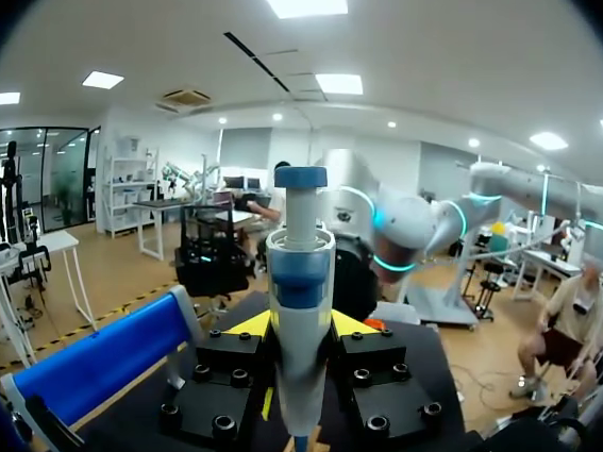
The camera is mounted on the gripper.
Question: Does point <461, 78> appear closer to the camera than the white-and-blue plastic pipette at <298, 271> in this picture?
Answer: No.

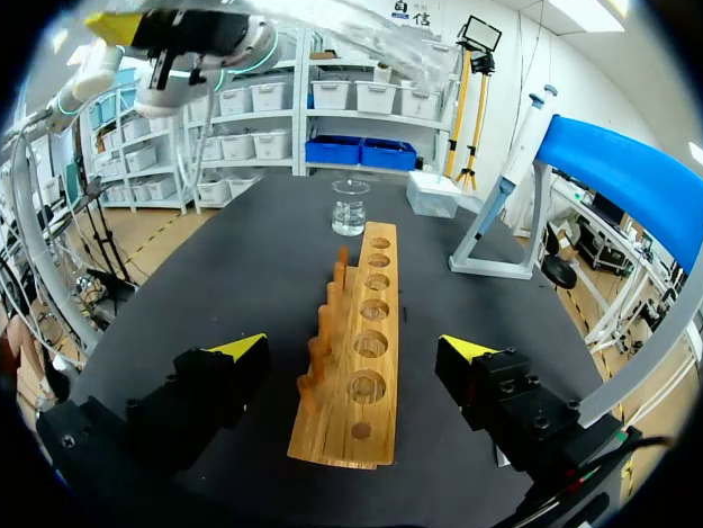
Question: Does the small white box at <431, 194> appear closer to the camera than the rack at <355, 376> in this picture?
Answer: No.

